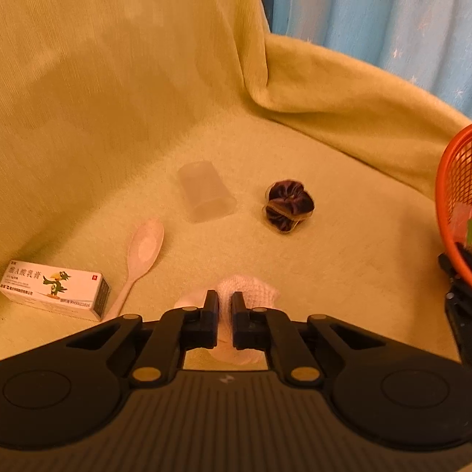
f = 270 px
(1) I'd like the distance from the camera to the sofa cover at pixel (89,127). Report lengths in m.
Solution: Approximately 0.241 metres.
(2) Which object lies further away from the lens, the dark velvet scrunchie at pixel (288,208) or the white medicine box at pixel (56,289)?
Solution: The dark velvet scrunchie.
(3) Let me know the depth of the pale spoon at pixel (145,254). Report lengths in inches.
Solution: Approximately 10.3 inches.
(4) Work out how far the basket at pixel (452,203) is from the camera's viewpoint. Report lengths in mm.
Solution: Approximately 251 millimetres.
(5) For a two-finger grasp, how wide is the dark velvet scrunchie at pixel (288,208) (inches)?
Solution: Approximately 2.3 inches.
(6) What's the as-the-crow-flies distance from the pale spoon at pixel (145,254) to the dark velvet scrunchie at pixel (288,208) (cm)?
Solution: Approximately 15.9 centimetres.
